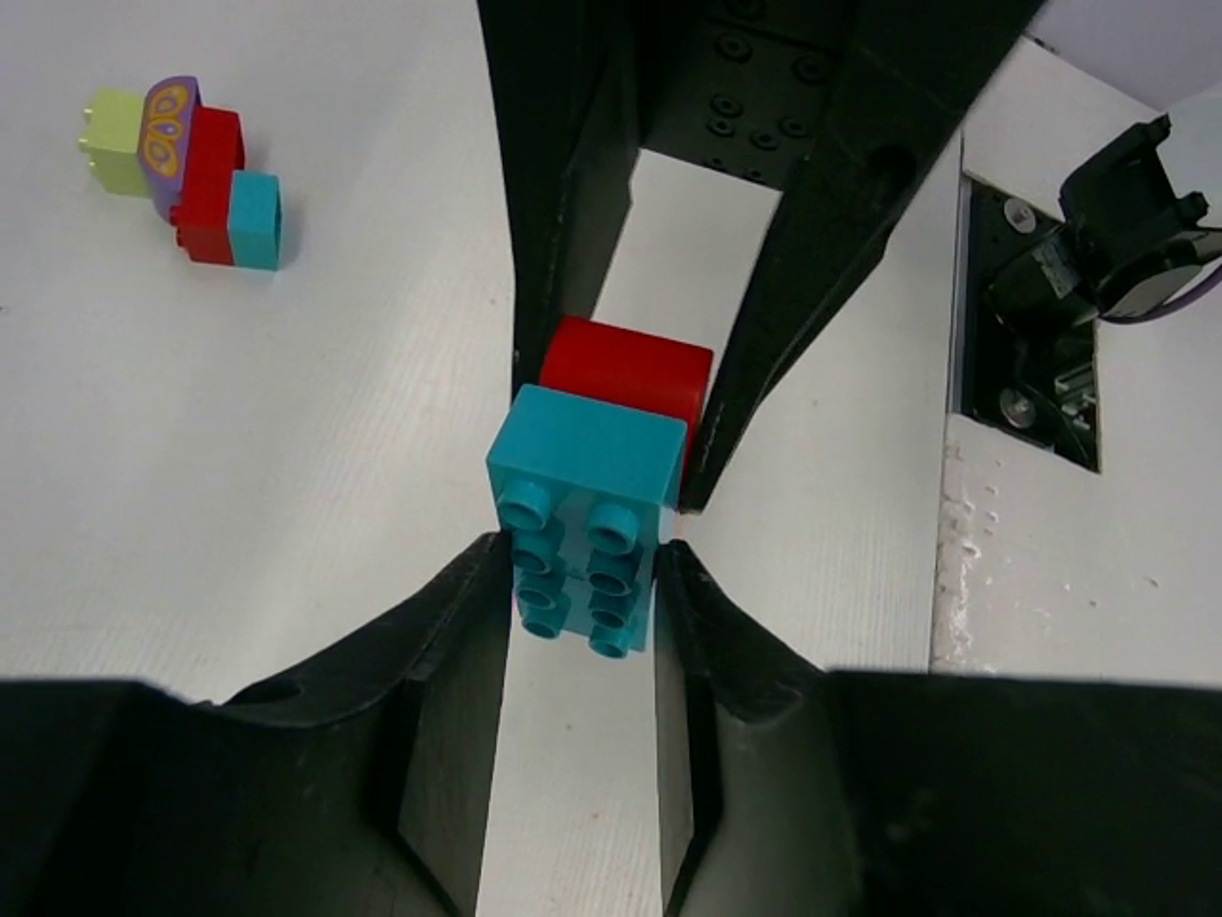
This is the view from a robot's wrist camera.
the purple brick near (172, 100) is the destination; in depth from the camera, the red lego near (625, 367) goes farther
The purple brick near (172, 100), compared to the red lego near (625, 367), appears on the left side in the image.
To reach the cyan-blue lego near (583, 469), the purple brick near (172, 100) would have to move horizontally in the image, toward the right.
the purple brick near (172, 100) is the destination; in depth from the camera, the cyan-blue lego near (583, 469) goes farther
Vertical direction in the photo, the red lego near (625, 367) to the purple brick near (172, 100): up.
